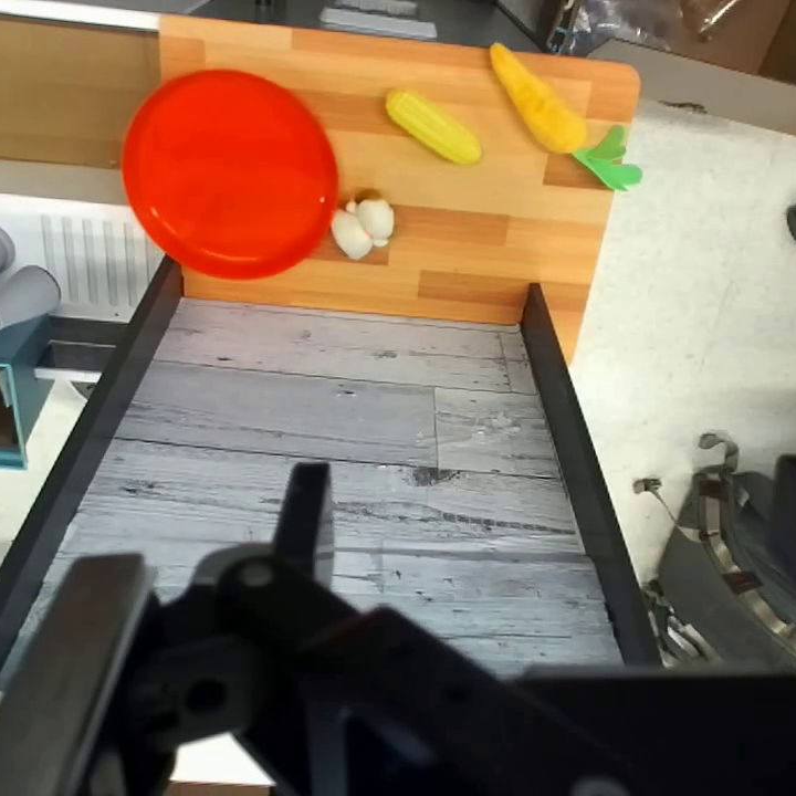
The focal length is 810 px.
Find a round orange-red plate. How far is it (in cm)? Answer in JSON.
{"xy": [228, 156], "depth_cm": 70.0}
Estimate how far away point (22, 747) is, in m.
0.08
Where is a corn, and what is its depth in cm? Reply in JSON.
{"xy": [415, 114], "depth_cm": 65.9}
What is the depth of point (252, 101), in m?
0.68
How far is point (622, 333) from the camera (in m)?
1.38
